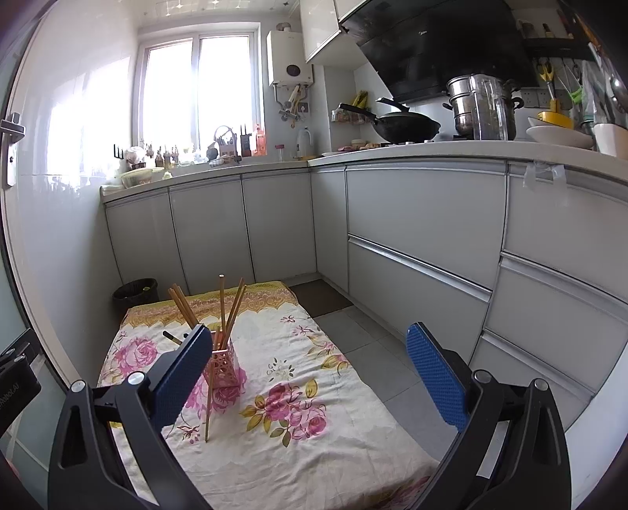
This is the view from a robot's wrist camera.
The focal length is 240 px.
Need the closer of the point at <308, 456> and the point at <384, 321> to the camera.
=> The closer one is the point at <308, 456>.
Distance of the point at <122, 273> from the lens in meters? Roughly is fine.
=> Looks like 1.06 metres.
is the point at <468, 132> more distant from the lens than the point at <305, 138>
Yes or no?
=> no
